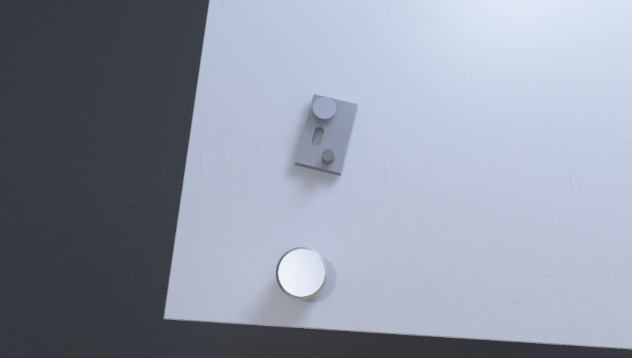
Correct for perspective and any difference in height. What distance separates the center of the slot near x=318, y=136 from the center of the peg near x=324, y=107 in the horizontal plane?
Approximately 4.9 cm.
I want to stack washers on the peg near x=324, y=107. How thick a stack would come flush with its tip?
Approximately 1.4 cm.
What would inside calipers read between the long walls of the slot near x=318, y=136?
Approximately 1.7 cm.
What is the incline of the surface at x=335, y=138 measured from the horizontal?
Approximately 0°.
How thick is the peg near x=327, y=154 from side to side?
Approximately 2.1 cm.
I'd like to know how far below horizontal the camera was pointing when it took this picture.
Approximately 75°.
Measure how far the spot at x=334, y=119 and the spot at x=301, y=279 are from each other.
Approximately 30.1 cm.
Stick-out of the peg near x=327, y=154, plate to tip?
Approximately 2.5 cm.
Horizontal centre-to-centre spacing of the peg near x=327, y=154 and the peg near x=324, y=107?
Approximately 9.0 cm.
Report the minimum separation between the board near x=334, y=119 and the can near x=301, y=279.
Approximately 14.6 cm.
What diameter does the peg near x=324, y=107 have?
Approximately 4.1 cm.
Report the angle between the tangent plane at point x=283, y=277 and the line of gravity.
Approximately 90°.
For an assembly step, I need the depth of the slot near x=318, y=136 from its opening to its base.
Approximately 1.3 cm.
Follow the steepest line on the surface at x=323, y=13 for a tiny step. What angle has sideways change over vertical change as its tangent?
Approximately 90°.
